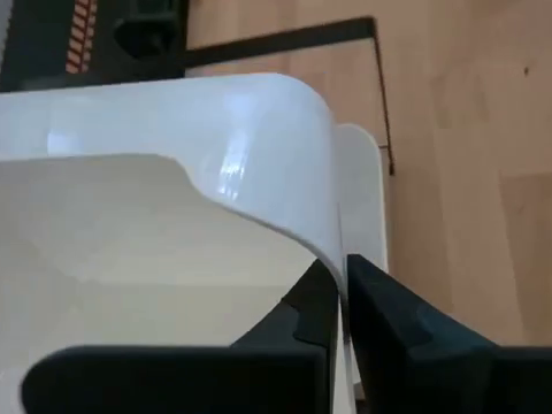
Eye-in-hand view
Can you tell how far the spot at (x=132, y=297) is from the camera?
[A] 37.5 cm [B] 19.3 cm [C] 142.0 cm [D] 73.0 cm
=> [B] 19.3 cm
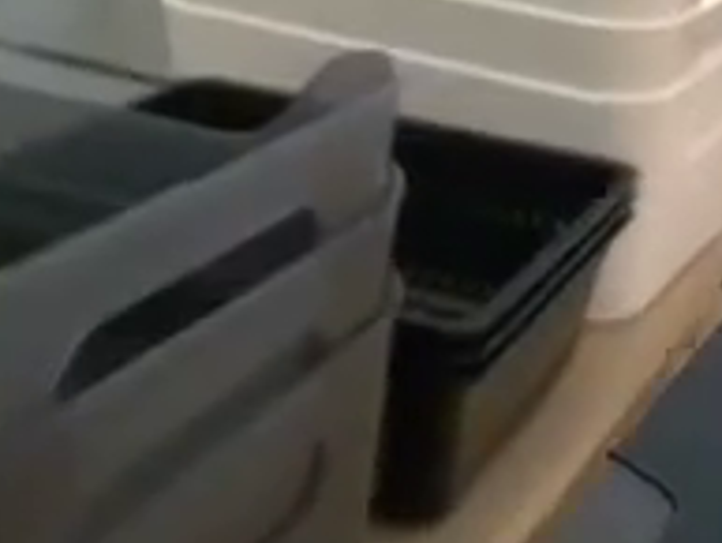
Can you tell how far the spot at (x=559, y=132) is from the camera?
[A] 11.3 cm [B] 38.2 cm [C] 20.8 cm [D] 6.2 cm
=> [B] 38.2 cm
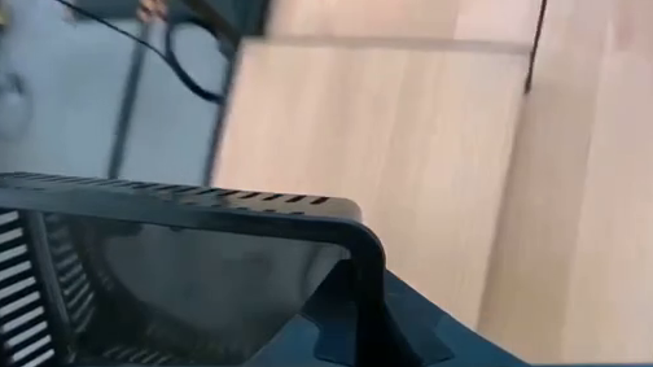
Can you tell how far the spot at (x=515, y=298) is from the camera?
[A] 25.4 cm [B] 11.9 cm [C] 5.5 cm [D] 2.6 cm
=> [A] 25.4 cm
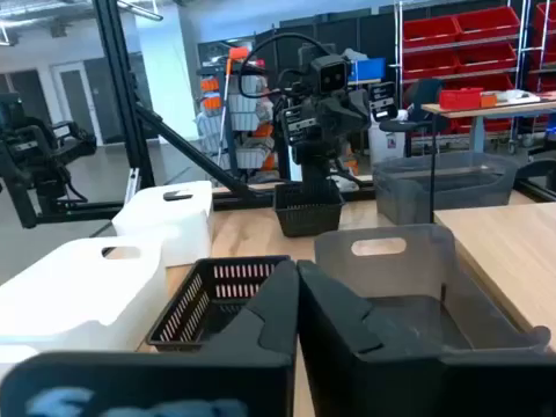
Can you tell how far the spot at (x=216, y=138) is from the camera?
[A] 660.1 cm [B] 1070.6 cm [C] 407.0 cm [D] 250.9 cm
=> [D] 250.9 cm
